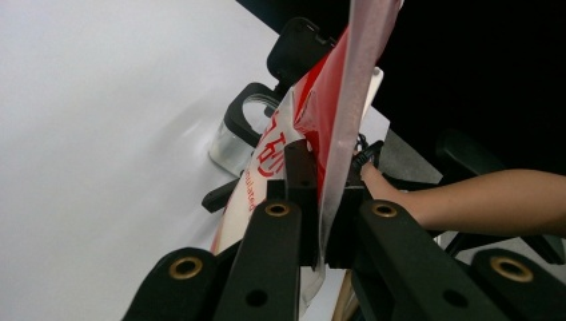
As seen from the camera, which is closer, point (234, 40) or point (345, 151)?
point (345, 151)

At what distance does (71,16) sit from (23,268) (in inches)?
11.66

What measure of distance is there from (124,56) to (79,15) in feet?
0.25

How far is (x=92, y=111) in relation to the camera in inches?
12.09

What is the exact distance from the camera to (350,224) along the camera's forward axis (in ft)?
0.27

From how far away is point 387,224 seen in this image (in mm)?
68

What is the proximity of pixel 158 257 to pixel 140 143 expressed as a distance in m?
0.12

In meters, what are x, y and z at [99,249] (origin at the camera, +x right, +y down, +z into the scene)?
(-0.159, 0.077, 0.249)

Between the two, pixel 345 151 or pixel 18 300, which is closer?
pixel 345 151

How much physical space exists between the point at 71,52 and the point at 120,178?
16.8cm

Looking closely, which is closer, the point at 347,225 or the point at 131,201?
the point at 347,225

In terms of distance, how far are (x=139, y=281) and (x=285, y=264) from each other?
0.25m

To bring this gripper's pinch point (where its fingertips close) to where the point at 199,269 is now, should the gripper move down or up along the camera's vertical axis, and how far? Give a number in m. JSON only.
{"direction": "down", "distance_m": 0.020}

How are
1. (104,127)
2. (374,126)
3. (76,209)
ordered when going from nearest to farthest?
(76,209) < (104,127) < (374,126)

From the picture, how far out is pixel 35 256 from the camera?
0.23 m

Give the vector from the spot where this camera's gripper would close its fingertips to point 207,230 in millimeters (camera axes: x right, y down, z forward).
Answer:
(-88, 70, 188)

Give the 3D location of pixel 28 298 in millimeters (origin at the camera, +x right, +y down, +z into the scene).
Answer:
(-189, 102, 214)

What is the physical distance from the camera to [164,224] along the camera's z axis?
0.28 metres

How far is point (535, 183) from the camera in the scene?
32.9 cm

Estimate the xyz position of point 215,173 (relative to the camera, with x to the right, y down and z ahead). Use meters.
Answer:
(-0.078, 0.014, 0.336)

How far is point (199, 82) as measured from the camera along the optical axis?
0.39 meters

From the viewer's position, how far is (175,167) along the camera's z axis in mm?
317

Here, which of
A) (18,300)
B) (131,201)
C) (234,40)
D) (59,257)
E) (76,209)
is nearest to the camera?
(18,300)

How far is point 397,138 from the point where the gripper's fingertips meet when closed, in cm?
172.5

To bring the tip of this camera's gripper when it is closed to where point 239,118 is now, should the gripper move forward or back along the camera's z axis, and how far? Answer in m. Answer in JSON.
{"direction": "forward", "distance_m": 0.174}

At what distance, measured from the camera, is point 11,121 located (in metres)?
0.27

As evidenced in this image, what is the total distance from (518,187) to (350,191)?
35.1 centimetres
